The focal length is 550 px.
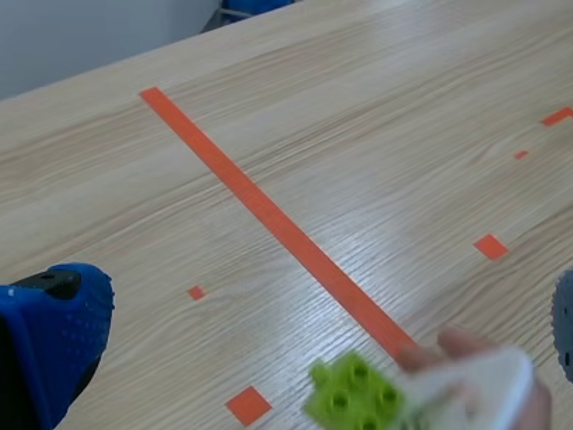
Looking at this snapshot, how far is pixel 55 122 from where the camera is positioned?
0.503m

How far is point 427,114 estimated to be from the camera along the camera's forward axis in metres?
0.528

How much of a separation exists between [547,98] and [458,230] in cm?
22.1

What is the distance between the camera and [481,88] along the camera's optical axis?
56.1cm

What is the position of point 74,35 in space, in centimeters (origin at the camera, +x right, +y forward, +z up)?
(-52.4, 140.9, 44.3)

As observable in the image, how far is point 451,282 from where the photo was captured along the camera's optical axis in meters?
0.385

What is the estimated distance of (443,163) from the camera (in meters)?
0.478

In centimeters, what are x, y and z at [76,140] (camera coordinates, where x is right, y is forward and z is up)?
(-18.2, 48.6, 6.4)

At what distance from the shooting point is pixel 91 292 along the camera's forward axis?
10.3cm

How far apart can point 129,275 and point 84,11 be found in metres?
1.225

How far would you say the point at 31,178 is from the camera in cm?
45.0

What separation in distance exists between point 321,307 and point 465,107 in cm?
27.9

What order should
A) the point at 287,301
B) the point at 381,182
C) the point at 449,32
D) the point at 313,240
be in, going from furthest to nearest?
the point at 449,32, the point at 381,182, the point at 313,240, the point at 287,301

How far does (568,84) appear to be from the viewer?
0.571 meters

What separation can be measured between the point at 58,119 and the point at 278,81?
210 millimetres

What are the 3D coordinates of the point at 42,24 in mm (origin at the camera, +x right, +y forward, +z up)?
(-565, 1320, 441)

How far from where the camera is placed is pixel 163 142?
0.488 metres

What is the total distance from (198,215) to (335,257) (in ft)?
0.364

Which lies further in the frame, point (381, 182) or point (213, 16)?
point (213, 16)

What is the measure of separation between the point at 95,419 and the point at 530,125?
44.6cm

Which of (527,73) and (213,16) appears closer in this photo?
(527,73)

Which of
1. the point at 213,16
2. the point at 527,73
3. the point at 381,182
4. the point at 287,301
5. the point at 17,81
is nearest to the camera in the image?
the point at 287,301

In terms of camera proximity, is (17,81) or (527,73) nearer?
(527,73)
